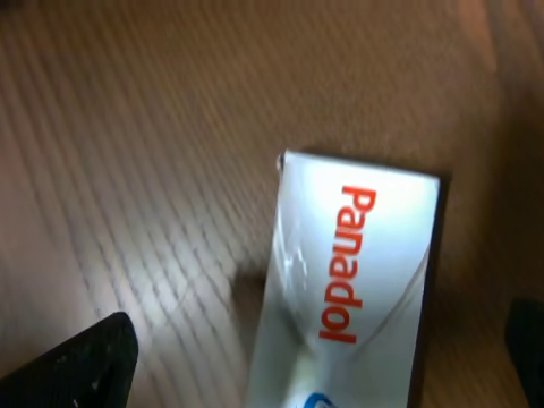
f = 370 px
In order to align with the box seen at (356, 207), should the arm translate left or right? Should be right.
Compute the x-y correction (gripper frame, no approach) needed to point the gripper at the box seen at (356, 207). It's 1.4 centimeters to the right and 2.3 centimeters up in the gripper's frame.
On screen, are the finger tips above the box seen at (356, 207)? No.
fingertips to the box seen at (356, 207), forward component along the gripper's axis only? 3.0 centimeters along the approach axis.
